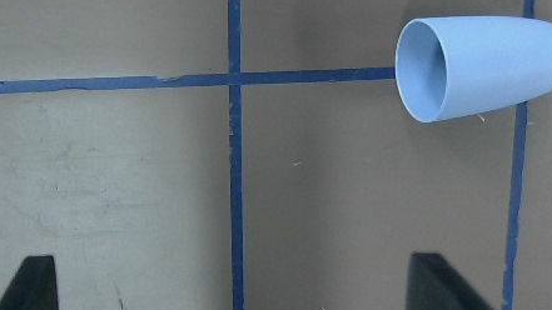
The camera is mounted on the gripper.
> Advance the TCP 10 cm along its approach direction: would it remain short of the pale blue-white cup at pixel 461,65?
A: No B: Yes
B
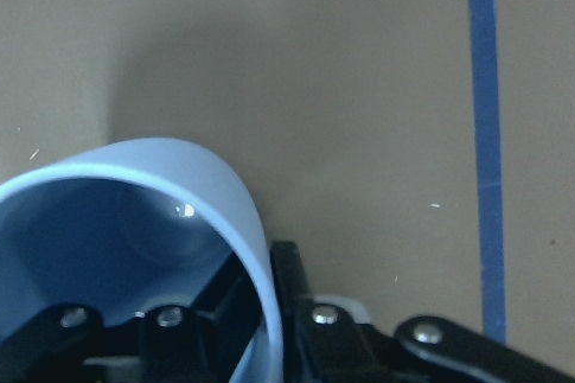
> Advance the TCP 10 cm along its approach direction: would it remain short of the pale blue-white cup at pixel 121,229?
A: No B: Yes
A
